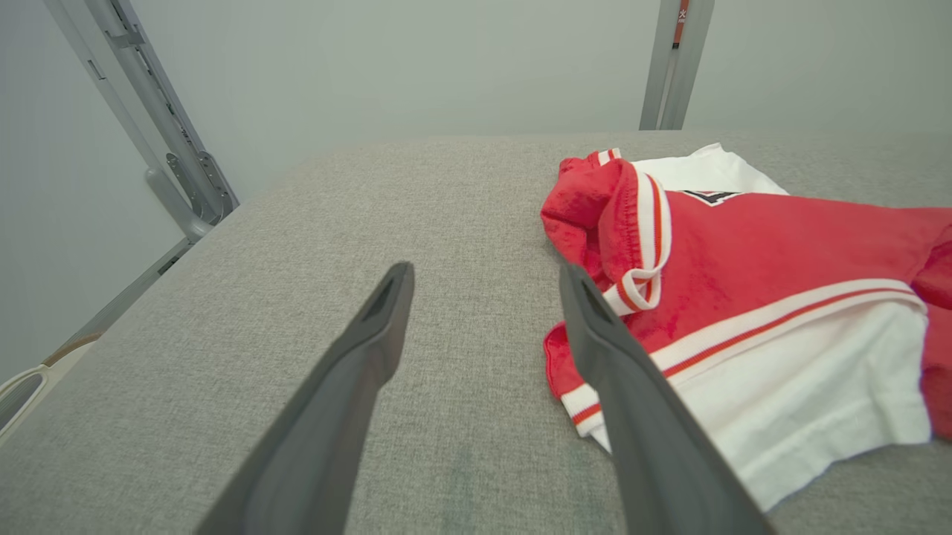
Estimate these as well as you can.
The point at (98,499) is 0.0 cm above the table.
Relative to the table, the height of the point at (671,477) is 10.3 cm.
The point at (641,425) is 10.1 cm above the table.
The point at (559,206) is 3.4 cm above the table.
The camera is 16.9 cm above the table.
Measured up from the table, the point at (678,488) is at 10.3 cm.
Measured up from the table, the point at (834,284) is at 2.7 cm.
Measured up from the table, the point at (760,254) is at 2.9 cm.
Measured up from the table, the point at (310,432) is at 11.1 cm.
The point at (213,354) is 0.0 cm above the table.
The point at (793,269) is 2.7 cm above the table.
